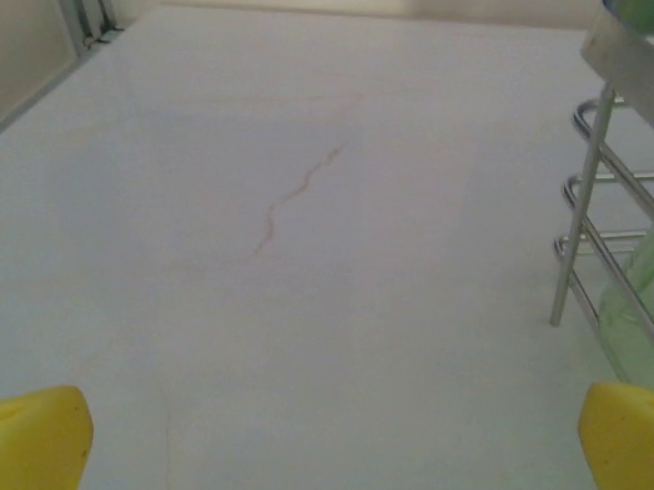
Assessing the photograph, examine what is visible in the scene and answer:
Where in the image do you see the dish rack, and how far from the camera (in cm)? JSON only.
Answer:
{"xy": [625, 67], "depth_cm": 11.2}

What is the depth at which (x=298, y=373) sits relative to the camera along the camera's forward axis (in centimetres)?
17.8

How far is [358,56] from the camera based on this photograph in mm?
378

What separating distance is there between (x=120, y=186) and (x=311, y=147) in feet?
0.351

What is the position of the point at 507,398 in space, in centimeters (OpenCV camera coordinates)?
(6.2, 5.3, 17.1)

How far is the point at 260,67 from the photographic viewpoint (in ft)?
1.189

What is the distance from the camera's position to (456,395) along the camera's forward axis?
17.2 cm

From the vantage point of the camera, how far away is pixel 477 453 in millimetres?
158

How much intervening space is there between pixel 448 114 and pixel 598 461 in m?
0.258

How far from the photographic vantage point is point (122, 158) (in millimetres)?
275

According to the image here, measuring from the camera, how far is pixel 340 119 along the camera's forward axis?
30.9cm

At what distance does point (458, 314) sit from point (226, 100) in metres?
0.216

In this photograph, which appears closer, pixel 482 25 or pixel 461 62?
pixel 461 62

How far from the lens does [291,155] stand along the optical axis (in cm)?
27.9

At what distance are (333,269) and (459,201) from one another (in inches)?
3.19

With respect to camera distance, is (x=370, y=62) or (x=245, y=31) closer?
(x=370, y=62)

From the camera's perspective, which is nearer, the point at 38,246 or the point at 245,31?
the point at 38,246

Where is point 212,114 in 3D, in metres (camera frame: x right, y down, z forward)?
(-0.073, -0.084, 0.312)
